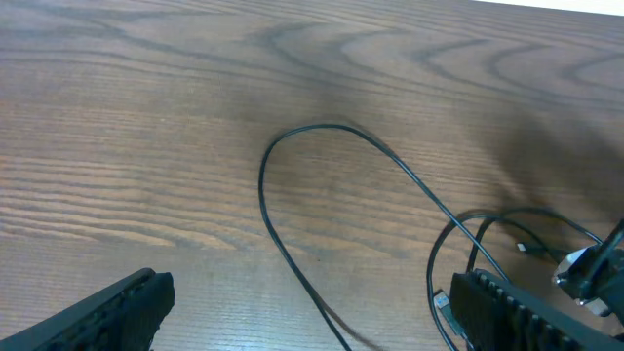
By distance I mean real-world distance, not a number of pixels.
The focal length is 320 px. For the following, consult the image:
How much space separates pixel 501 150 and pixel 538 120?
0.070 metres

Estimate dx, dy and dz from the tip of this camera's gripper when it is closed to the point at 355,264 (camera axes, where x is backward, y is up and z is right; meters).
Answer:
(-0.230, -0.057, 0.043)

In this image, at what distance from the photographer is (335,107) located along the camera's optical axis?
1.223 feet

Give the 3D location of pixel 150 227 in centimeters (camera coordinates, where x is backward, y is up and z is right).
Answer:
(-32.0, -5.2, -16.6)

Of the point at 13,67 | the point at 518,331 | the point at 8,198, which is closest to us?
the point at 518,331

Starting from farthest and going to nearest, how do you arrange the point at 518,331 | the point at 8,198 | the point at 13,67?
the point at 13,67 > the point at 8,198 > the point at 518,331

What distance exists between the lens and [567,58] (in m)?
0.419

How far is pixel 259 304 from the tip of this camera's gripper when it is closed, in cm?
23.7

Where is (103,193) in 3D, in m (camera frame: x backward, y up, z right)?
(-0.325, -0.018, -0.218)

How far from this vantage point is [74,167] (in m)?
0.330

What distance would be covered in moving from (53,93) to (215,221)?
0.239 meters

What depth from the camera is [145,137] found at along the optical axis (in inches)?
13.58

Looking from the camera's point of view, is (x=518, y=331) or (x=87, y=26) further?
(x=87, y=26)

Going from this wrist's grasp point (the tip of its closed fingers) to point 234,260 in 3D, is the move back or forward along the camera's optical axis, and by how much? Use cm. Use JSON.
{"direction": "forward", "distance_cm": 22.2}

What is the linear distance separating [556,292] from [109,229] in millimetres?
468

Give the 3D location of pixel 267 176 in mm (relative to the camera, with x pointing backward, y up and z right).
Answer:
(-343, -1, -51)

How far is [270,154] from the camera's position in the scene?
0.351 metres

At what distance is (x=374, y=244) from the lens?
33.2 centimetres

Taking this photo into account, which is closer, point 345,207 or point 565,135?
point 345,207

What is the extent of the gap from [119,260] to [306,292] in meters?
0.187

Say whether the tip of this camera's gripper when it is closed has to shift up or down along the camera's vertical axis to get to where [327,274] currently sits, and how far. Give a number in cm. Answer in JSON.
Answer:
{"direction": "down", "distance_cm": 6.6}

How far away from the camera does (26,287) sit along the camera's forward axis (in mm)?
297

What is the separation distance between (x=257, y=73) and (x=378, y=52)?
0.154 metres

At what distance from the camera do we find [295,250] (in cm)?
32.5

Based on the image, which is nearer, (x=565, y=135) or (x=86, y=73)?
(x=86, y=73)

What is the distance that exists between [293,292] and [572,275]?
231mm

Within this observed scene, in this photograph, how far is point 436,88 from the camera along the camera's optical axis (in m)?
0.390
